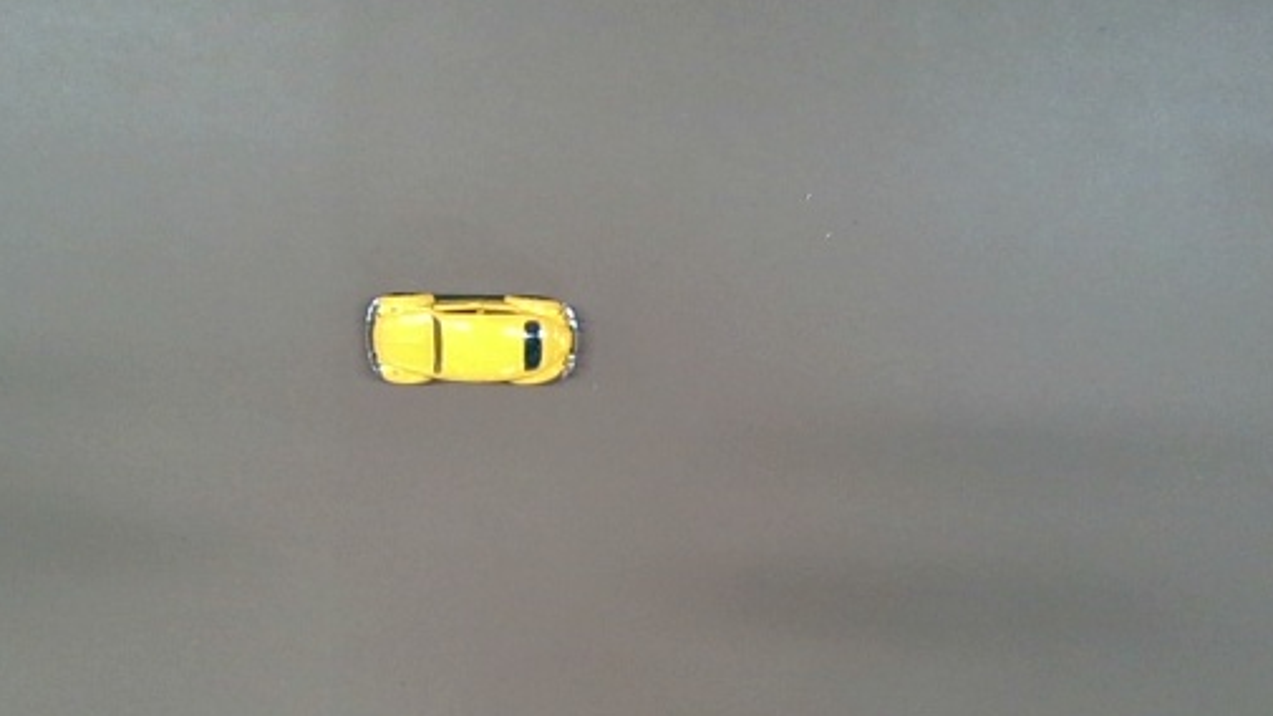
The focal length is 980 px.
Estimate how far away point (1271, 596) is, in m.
0.572
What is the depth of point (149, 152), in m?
0.508
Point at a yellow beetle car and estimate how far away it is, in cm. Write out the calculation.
Pixel: (467, 339)
Edges: (366, 337), (578, 341)
Size in pixels = sqrt((578 - 366)**2 + (341 - 337)**2) = 212 px
Real size ~ 11.2 cm
Depth = focal length * real size / size in pixels = 980 * 11.2 / 212 = 51.8 cm
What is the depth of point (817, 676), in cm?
59.2
